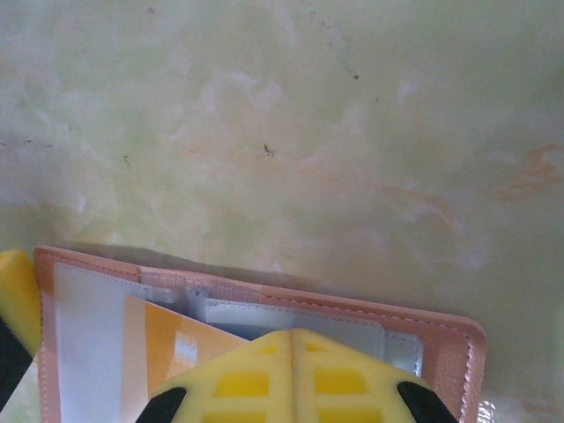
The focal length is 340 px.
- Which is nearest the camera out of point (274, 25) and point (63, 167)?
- point (274, 25)
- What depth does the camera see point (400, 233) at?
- 8.8cm
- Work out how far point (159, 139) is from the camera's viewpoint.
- 11.2cm
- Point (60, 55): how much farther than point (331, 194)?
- 2.9cm
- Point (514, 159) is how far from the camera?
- 7.7cm
